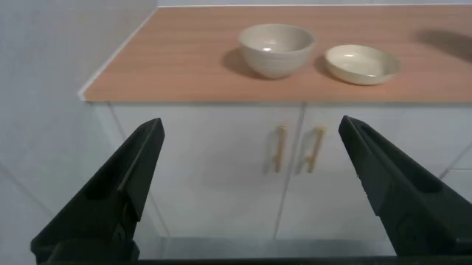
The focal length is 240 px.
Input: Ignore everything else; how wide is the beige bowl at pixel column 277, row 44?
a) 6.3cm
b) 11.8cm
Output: b
